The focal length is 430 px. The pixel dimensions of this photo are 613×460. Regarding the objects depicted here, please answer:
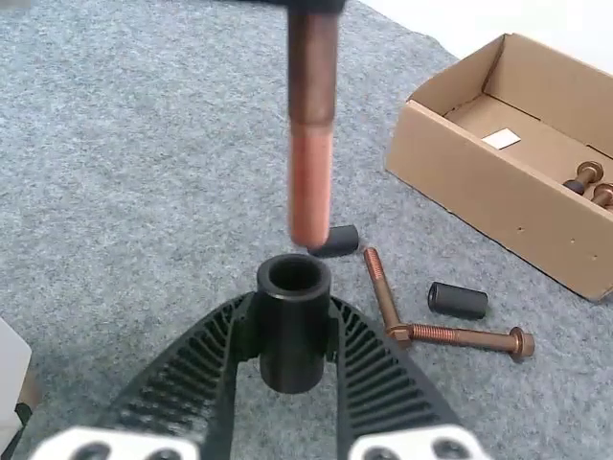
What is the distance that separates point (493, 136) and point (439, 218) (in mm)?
125

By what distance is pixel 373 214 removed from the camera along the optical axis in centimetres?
33.4

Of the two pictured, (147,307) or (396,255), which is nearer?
(147,307)

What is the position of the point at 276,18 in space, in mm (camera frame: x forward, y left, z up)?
(506, 46, 247)

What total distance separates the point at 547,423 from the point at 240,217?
234 millimetres

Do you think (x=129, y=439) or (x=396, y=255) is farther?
(x=396, y=255)

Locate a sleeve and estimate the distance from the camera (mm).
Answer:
(292,346), 120 mm

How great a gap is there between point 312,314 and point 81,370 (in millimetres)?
182

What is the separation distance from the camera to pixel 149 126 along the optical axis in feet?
1.200

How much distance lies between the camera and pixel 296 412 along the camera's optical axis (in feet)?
0.778

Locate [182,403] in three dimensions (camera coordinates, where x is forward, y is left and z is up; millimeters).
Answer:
(85, 26, -34)

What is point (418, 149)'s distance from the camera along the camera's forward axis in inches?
13.01

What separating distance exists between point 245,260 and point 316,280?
0.178m

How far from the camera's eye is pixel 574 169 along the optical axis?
15.58 inches

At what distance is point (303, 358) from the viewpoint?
0.407ft

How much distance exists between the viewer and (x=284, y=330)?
117 mm

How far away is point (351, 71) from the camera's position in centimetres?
45.4
